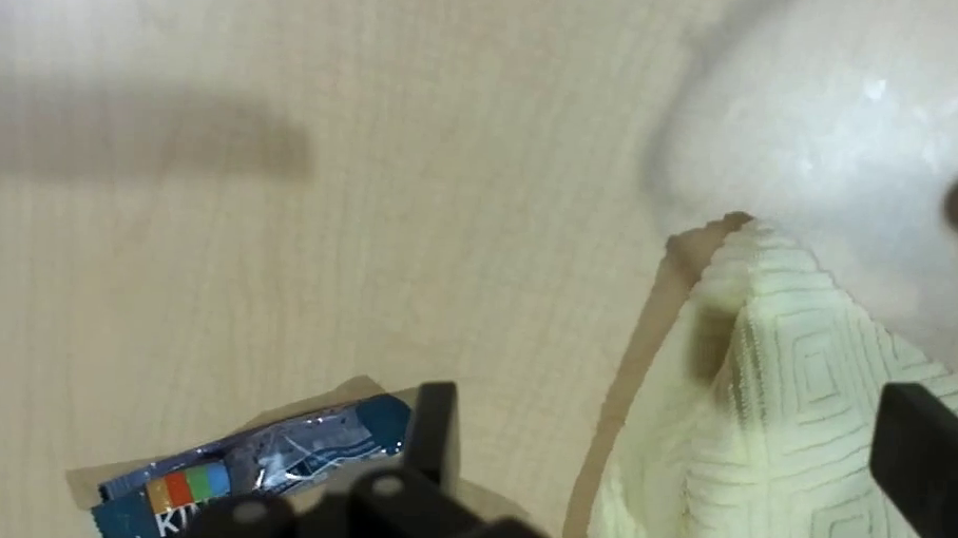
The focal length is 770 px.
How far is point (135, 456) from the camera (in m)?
0.39
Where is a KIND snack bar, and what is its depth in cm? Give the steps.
Pixel: (275, 459)
Endpoints: (100, 533), (404, 403)
Size in pixels = sqrt((404 - 100)**2 + (533 - 403)**2) = 331 px
Real size ~ 15.2 cm
Depth = focal length * real size / size in pixels = 770 * 15.2 / 331 = 35.4 cm
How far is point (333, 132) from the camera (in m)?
0.35
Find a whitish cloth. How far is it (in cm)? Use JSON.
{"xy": [740, 496], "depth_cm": 35.2}
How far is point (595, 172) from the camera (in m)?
0.36
